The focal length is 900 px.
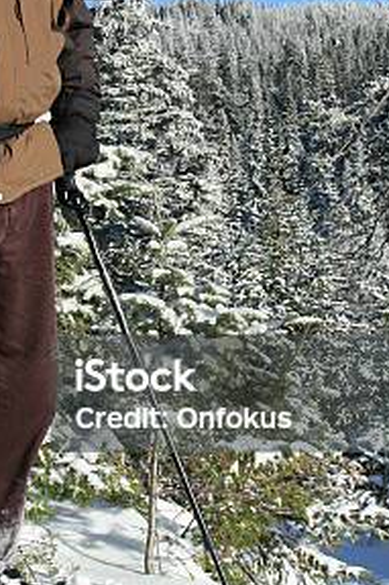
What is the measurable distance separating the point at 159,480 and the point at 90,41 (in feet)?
10.8

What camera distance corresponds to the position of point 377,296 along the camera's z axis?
1507 cm

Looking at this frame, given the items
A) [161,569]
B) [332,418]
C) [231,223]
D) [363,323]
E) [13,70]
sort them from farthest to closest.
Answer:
[231,223]
[363,323]
[332,418]
[161,569]
[13,70]

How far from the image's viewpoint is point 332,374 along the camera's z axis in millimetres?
11440

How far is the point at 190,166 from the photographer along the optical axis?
20589mm

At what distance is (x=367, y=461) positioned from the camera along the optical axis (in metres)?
10.3

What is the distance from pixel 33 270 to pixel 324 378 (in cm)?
868

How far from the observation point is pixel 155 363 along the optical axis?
19.8 ft

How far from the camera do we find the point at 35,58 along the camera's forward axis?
2824 mm

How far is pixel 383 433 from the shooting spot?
424 inches

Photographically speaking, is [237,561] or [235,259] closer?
[237,561]

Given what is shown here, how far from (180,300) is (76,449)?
1223 millimetres

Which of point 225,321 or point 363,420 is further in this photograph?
point 363,420

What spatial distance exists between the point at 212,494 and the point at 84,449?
79 centimetres

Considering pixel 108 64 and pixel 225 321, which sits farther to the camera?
pixel 108 64

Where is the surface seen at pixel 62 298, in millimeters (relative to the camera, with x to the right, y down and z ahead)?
(-710, 31, 4804)

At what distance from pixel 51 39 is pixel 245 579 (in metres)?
3.72

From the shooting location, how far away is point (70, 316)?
4.93 meters

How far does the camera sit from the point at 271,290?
24.2m

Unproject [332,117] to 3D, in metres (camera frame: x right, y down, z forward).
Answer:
(2.30, -2.90, 14.76)

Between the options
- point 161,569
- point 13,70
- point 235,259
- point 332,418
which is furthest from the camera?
point 235,259

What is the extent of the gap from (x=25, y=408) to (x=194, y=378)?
322 centimetres

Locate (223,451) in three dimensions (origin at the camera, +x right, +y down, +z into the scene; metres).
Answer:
(0.17, 0.95, 5.60)
